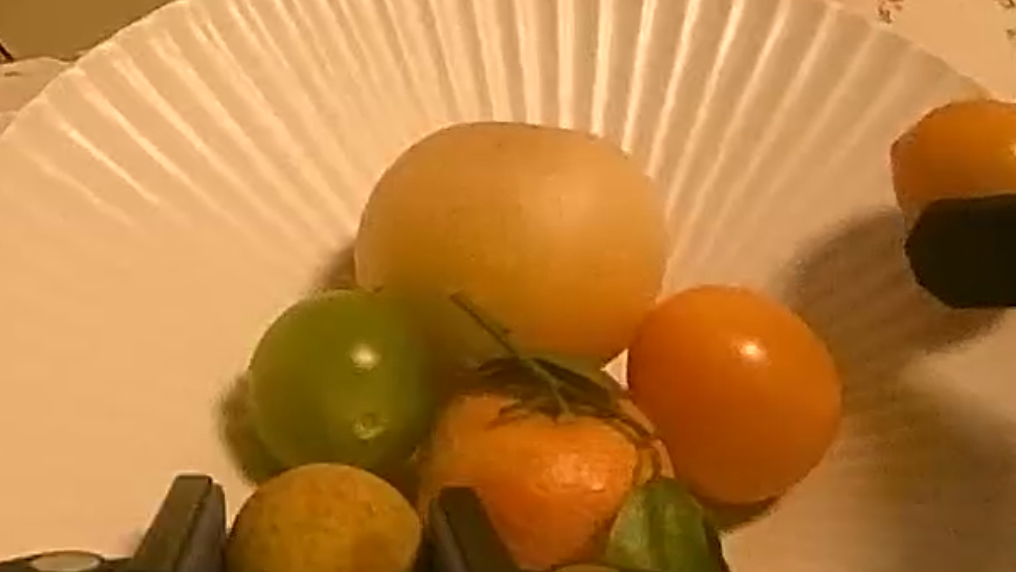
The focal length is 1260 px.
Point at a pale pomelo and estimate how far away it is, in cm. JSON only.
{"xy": [511, 241], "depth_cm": 19.0}
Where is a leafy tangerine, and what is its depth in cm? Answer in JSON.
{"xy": [541, 473], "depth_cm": 16.9}
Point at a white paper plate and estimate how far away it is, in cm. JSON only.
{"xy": [195, 151], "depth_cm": 23.1}
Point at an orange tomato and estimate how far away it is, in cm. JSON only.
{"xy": [736, 391], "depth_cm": 18.8}
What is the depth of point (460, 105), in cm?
25.4
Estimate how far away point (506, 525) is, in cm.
16.7
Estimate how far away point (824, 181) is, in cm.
23.8
